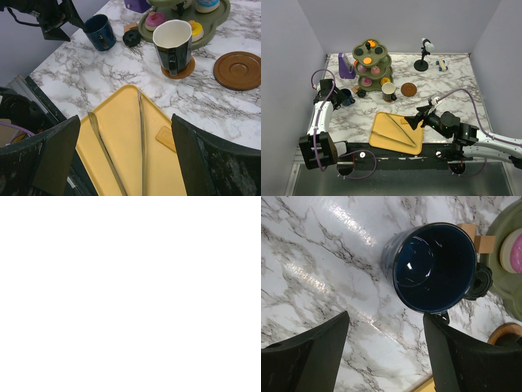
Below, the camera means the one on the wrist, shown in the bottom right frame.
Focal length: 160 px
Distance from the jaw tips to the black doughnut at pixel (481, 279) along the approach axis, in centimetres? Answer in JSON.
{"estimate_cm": 9.1}
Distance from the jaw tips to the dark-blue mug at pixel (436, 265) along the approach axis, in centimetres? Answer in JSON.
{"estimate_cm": 9.7}
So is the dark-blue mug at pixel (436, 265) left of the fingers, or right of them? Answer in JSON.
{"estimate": "right"}
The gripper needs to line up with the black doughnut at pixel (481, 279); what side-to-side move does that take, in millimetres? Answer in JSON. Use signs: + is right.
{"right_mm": 140}
